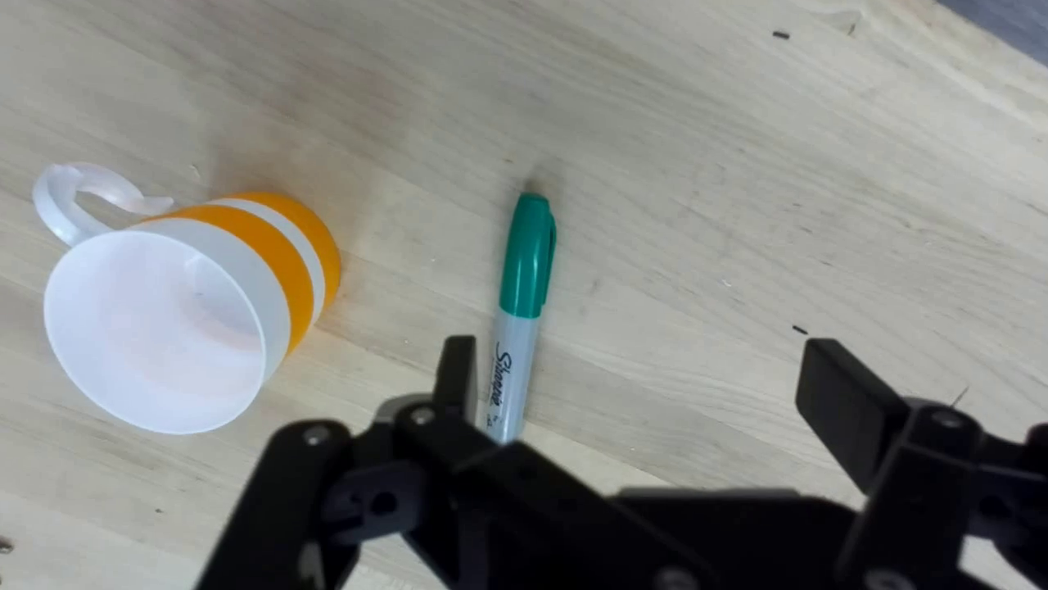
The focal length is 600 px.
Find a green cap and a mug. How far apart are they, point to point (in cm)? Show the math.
Green cap: pixel (533, 230), depth ≈ 24.6 cm
Mug: pixel (187, 296), depth ≈ 26.1 cm
Offset across the image ≈ 15.3 cm
Depth offset = 26.1 − 24.6 = 1.5 cm
Distance = √(offset across the image² + depth offset²) = √(15.3² + 1.5²) = 15.4 cm
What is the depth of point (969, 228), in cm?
25.5
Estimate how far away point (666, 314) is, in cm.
27.5
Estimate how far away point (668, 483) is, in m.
0.308
